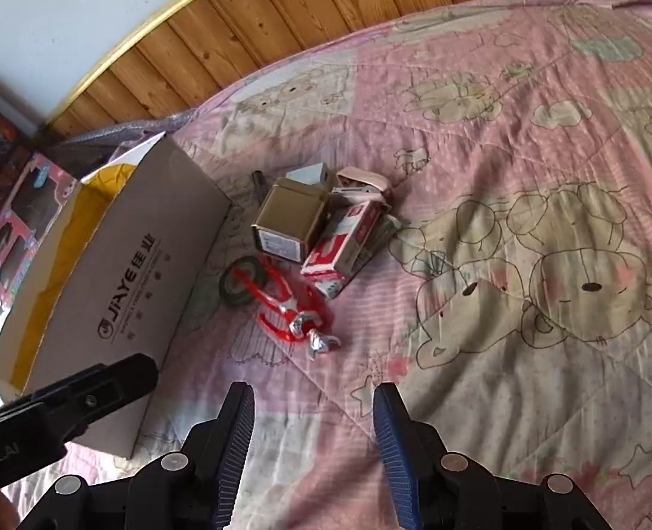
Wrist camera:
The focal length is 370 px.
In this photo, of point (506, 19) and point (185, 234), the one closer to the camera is point (185, 234).
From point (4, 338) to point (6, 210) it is 0.537 m.
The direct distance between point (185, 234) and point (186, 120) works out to 0.452 m.
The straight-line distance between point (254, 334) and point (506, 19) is 0.556 m.
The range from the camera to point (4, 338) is 0.330 m.
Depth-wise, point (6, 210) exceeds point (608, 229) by 0.442 m.
